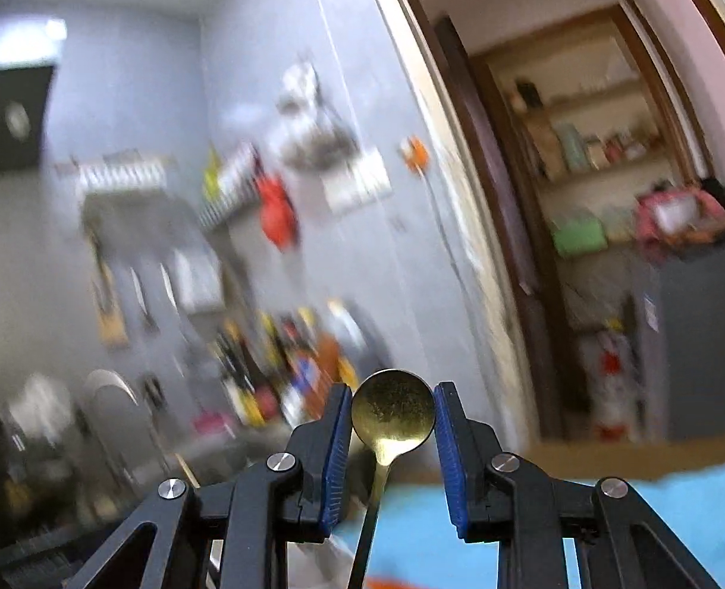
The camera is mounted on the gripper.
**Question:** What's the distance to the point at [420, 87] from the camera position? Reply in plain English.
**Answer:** As far as I can tell, the point at [420, 87] is 66.9 cm from the camera.

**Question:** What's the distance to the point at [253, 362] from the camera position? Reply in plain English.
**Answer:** As far as I can tell, the point at [253, 362] is 88.6 cm from the camera.

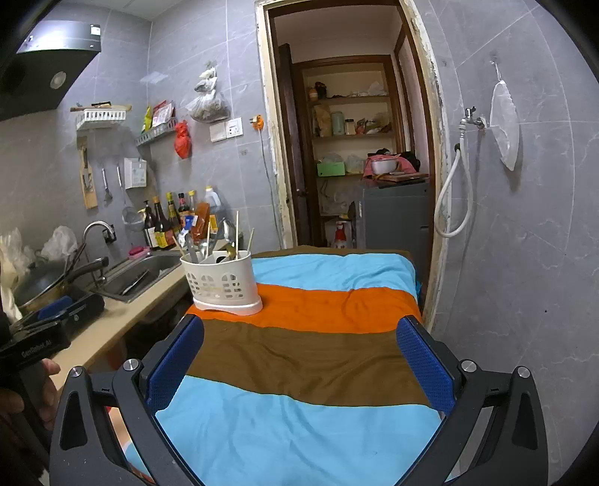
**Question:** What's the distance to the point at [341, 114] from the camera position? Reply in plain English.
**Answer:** As far as I can tell, the point at [341, 114] is 191.8 cm from the camera.

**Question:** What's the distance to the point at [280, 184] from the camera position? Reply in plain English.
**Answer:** As far as I can tell, the point at [280, 184] is 98.5 cm from the camera.

